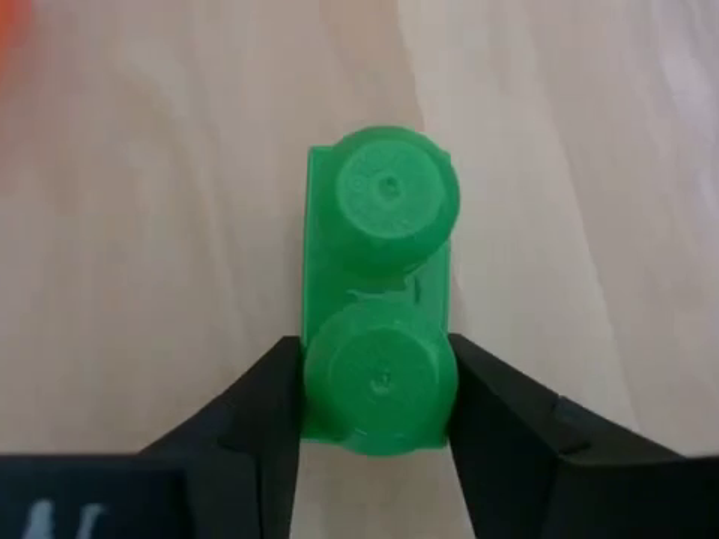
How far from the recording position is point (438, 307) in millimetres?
102

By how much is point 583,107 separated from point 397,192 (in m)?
0.12

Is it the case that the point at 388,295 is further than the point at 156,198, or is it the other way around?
the point at 156,198

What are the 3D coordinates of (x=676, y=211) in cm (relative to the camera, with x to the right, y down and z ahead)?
(10.5, -1.9, 16.9)

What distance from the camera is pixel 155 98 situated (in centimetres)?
14.1

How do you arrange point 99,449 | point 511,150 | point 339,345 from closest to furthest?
1. point 339,345
2. point 99,449
3. point 511,150

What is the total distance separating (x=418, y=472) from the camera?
0.426ft

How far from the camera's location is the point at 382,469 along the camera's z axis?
0.13m

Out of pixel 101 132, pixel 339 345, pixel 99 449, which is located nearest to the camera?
pixel 339 345

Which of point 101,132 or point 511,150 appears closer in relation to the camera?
point 101,132

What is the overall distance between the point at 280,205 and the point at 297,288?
0.03 m

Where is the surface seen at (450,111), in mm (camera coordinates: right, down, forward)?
(29, -52, 161)

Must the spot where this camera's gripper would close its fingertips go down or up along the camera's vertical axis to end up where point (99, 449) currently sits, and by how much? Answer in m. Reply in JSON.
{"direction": "down", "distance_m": 0.026}

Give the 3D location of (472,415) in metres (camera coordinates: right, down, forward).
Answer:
(0.019, 0.025, 0.084)

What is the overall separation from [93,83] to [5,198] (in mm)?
43

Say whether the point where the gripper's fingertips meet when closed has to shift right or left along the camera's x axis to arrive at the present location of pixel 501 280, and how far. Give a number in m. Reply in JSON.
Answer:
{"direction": "right", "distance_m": 0.040}

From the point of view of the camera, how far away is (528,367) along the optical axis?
14.4 centimetres

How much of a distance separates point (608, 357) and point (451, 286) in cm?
5.2

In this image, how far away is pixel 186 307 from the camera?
0.13 m

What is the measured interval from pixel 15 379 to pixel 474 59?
0.554 feet

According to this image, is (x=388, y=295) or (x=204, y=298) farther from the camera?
(x=204, y=298)

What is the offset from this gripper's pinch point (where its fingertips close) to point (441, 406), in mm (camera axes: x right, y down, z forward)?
(12, 4, -26)

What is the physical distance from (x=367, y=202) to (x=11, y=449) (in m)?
0.11

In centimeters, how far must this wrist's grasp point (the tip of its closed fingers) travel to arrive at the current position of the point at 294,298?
3.4

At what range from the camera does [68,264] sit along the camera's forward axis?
0.12 metres

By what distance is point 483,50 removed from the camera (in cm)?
17.0

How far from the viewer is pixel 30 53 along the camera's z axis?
0.14 metres
